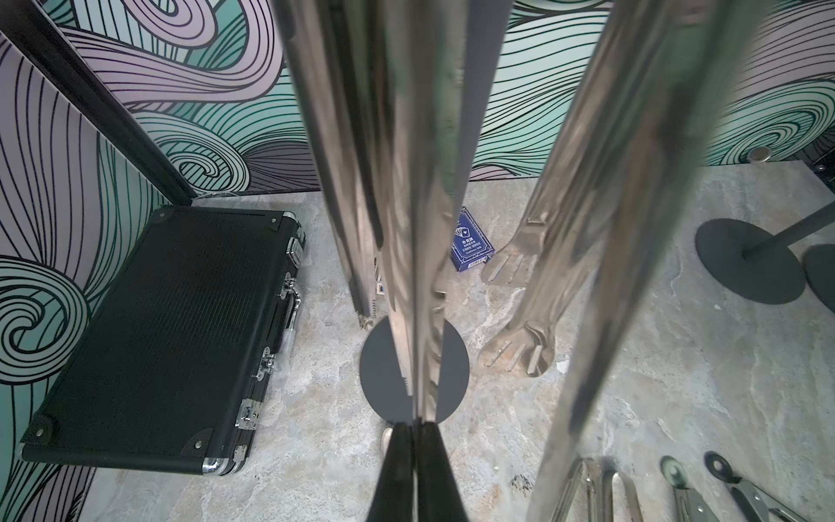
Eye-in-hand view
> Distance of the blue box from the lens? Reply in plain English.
It's 446 mm away.
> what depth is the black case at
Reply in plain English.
The black case sits about 317 mm away.
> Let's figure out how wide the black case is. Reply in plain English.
Something like 235 mm.
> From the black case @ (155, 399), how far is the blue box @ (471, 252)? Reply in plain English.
roughly 421 mm
